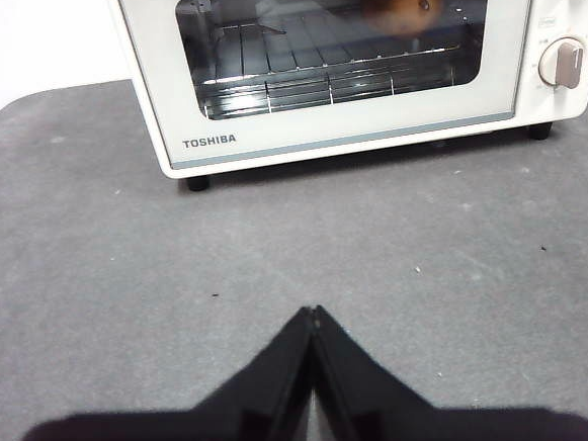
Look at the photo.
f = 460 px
What's the z-distance of the spot at pixel (419,70) from the camera in cm? Don't use digits. Answer: Thirty-six centimetres
which is deeper the spot at pixel (469,192) or the spot at pixel (456,321) Answer: The spot at pixel (469,192)
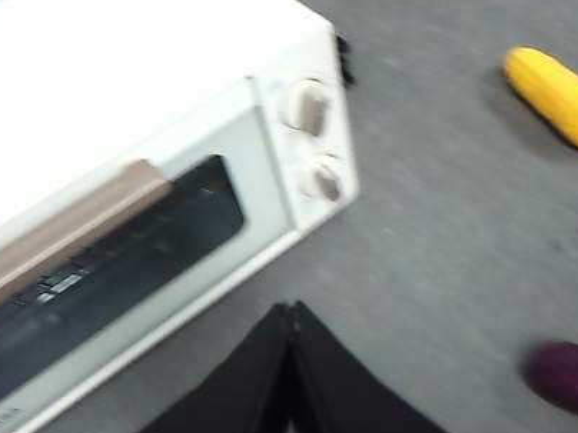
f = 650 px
What's the z-distance of the spot at pixel (538,316) from the camera in cm? Don't use digits. Answer: Forty-eight centimetres
which is deeper the spot at pixel (484,346) or the spot at pixel (538,99) Answer: The spot at pixel (538,99)
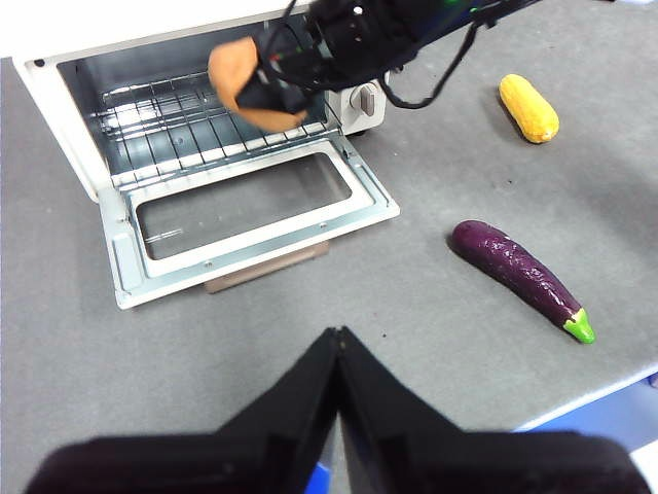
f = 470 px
What's the z-distance of the spot at pixel (397,454) from the camera in cm? Don't use digits. Answer: Six centimetres
which is deeper the spot at pixel (589,183) or the spot at pixel (169,258) Answer: The spot at pixel (589,183)
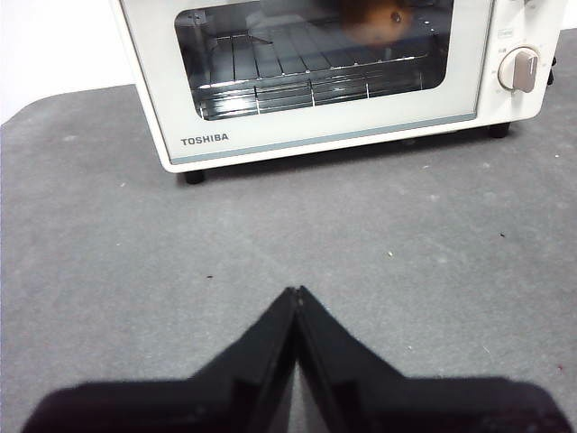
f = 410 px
What's the z-distance of the spot at pixel (352,370) from the camera in cm? Don't use digits. Answer: Eight centimetres
which is deeper the spot at pixel (68,375) or the spot at pixel (434,223) Answer: The spot at pixel (434,223)
